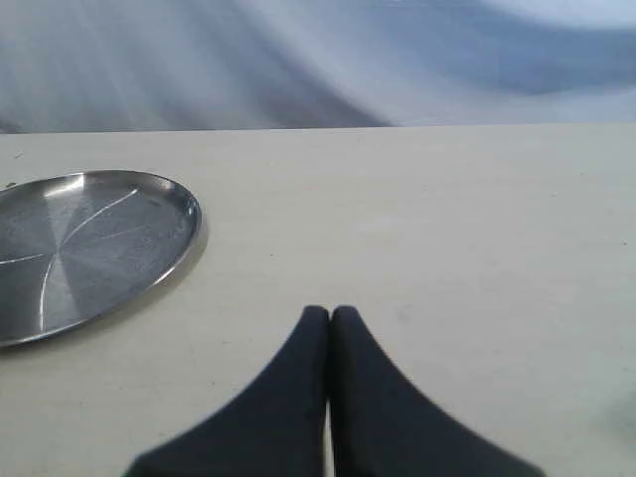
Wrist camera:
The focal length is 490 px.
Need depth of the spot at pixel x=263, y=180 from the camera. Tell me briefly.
About 581 millimeters from the camera.
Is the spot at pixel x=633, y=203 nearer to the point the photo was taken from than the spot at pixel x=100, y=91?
Yep
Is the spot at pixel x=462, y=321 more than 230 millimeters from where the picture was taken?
Yep
